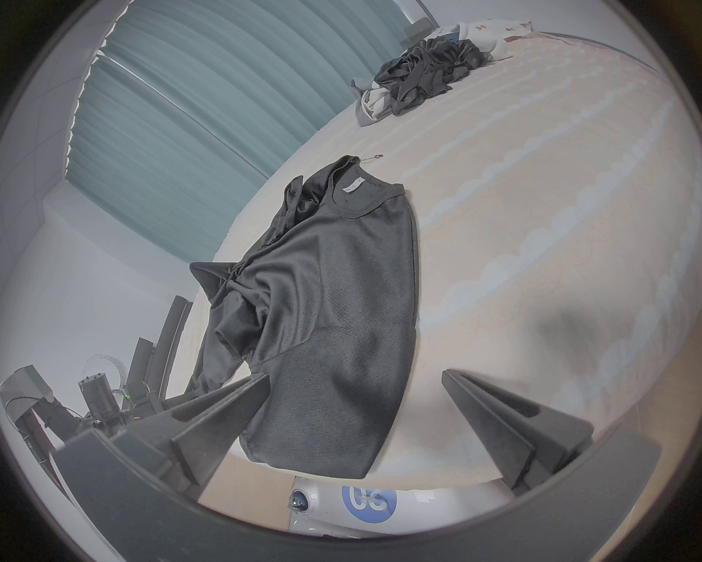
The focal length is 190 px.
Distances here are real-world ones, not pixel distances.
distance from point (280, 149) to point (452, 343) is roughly 1763 millimeters
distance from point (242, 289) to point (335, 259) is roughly 230 millimeters
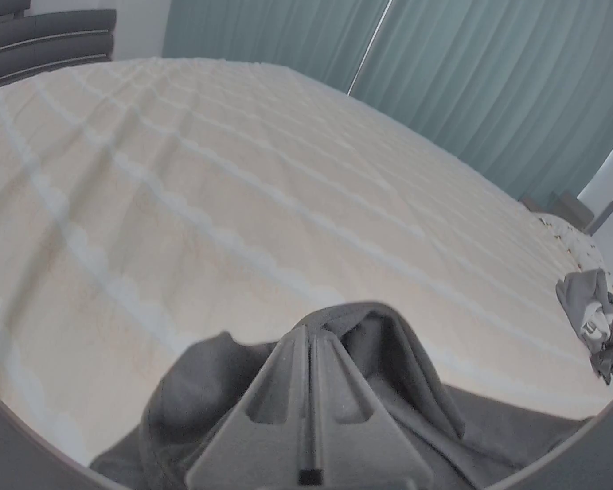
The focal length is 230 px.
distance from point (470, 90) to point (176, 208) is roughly 1500 millimeters
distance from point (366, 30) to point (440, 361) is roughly 1494 millimeters
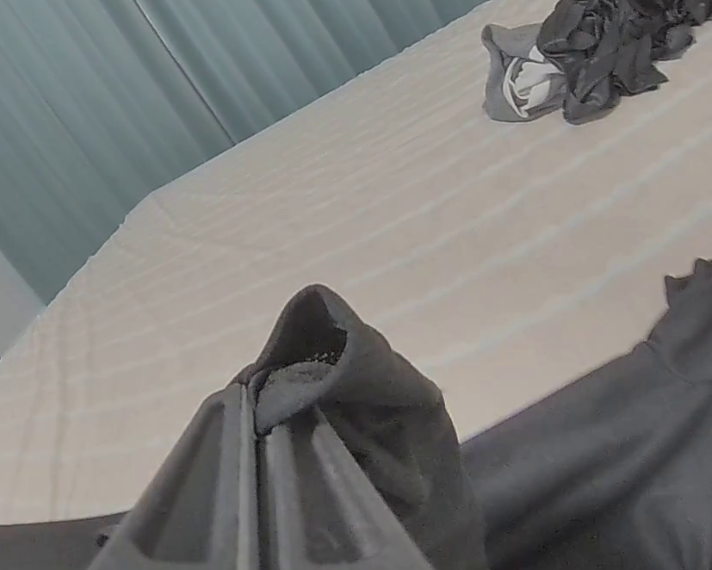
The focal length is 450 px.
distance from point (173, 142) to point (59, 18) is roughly 765 millimeters
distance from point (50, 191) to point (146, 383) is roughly 1933 millimeters
